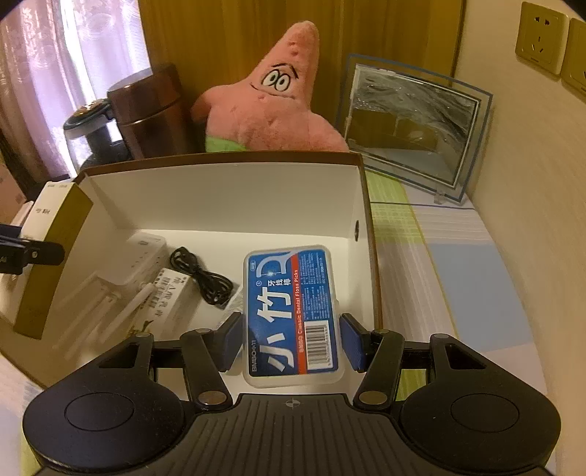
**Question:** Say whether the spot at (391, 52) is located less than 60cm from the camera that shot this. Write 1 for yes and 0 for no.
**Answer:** 1

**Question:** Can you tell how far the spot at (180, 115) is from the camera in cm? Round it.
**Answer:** 32cm

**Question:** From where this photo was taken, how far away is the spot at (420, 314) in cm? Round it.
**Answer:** 26cm

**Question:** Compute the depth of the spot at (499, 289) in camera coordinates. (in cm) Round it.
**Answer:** 27cm

